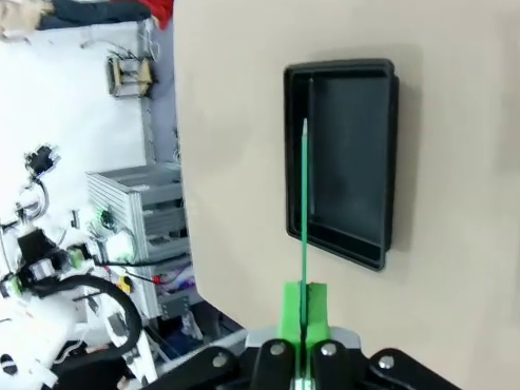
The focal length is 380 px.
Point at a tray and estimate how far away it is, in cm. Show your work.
Position in the image: (346, 98)
Endpoints: (341, 61), (341, 255)
Size in the image = 255 − 61 = 194 px
Physical size ≈ 18.9 cm
Depth = focal length × physical size / size in the image = 380 × 18.9 / 194 = 37.0 cm
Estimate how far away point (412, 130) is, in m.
0.322
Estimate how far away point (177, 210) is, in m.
2.291
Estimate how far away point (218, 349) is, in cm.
10.6
